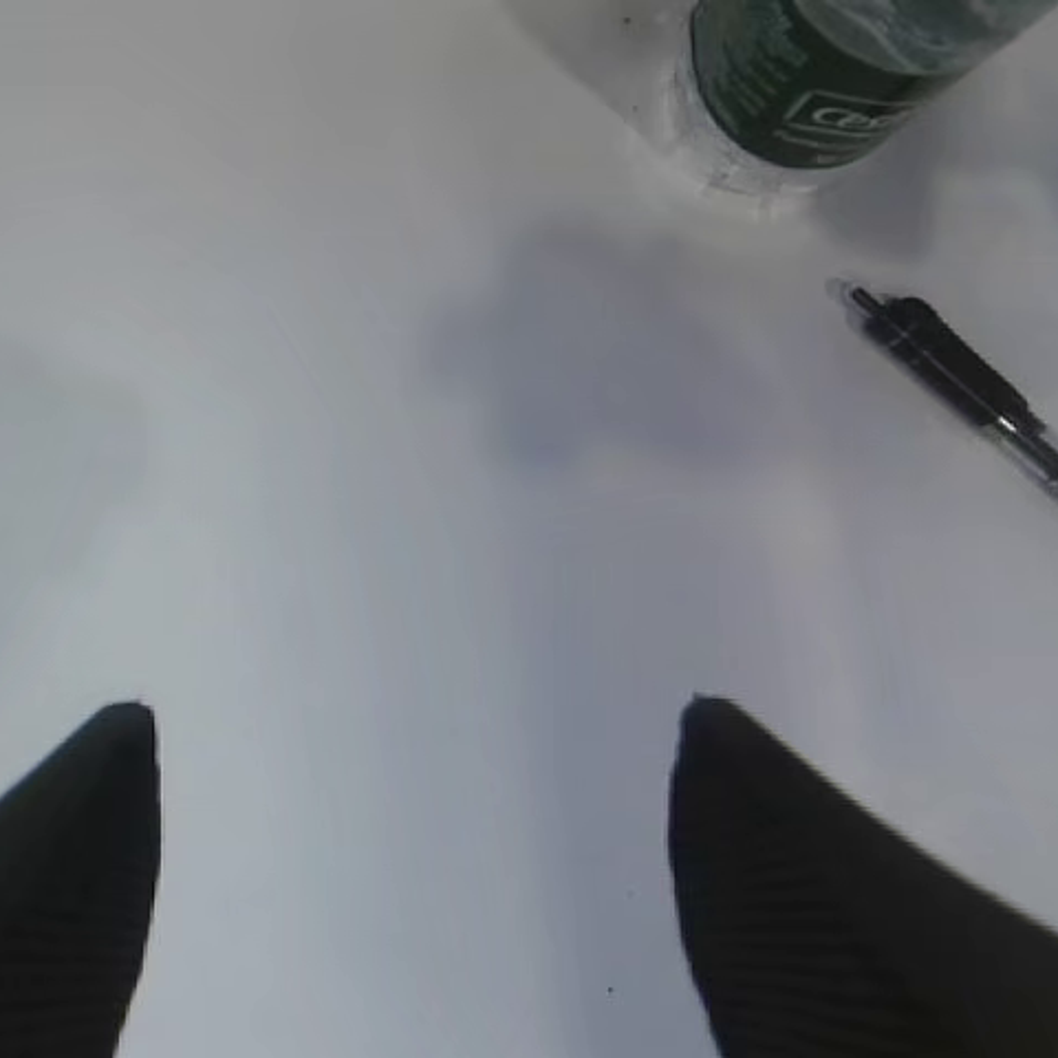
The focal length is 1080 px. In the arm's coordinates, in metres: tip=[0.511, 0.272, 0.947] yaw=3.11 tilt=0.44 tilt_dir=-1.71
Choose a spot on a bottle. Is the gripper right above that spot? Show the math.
Bottle: at (787, 89)
Going straight down, the gripper lands at: (372, 653)
Error right in the picture ≈ 0.096 m
Error up in the picture ≈ 0.137 m
Picture right, in the arm's axes = (cos(yaw), sin(yaw)) = (cos(3.11), sin(3.11)) = (-1.000, 0.032)
Picture up, in the arm's axes = (-sin(yaw), cos(yaw)) = (-0.032, -1.000)
Move = error right * picture right + error up * picture up = 0.096 * (-1.000, 0.032) + 0.137 * (-0.032, -1.000) = (-0.100, -0.134) m
New position = tip + move = (0.511, 0.272) + (-0.100, -0.134) = (0.411, 0.138) m
Distance to move = sqrt((-0.100)^2 + (-0.134)^2) = 0.167 m
Lined up (within 0.02 m)? 0.167 >= 0.02, so no
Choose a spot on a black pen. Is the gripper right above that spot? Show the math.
Black pen: at (907, 329)
Going straight down, the gripper lands at: (372, 653)
Error right in the picture ≈ 0.146 m
Error up in the picture ≈ 0.090 m
Picture right, in the arm's axes = (cos(yaw), sin(yaw)) = (cos(3.11), sin(3.11)) = (-1.000, 0.032)
Picture up, in the arm's axes = (-sin(yaw), cos(yaw)) = (-0.032, -1.000)
Move = error right * picture right + error up * picture up = 0.146 * (-1.000, 0.032) + 0.090 * (-0.032, -1.000) = (-0.149, -0.085) m
New position = tip + move = (0.511, 0.272) + (-0.149, -0.085) = (0.362, 0.187) m
Distance to move = sqrt((-0.149)^2 + (-0.085)^2) = 0.172 m
Lined up (within 0.02 m)? 0.172 >= 0.02, so no
